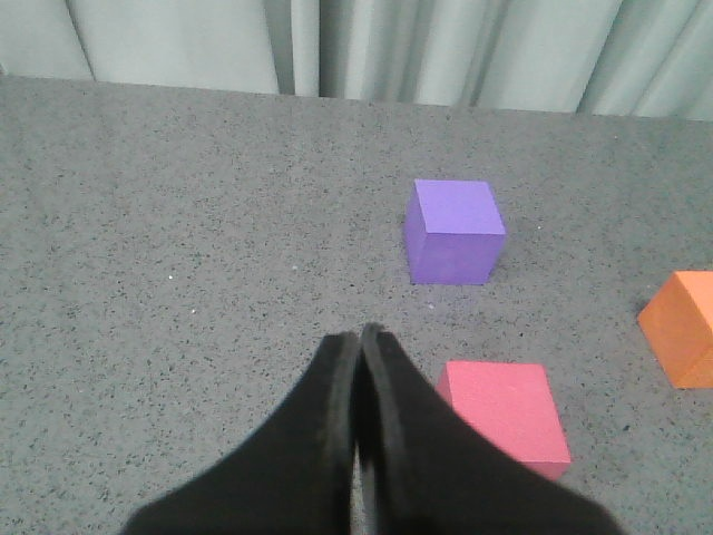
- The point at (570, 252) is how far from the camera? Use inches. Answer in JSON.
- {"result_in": 19.1}
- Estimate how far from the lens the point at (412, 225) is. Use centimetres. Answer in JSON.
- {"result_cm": 44.8}
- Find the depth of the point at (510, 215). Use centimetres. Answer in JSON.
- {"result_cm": 51.3}
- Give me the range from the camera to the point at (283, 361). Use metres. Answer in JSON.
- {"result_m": 0.381}
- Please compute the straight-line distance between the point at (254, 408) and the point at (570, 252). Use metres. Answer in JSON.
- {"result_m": 0.304}
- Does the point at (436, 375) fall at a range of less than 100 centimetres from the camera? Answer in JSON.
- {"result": true}
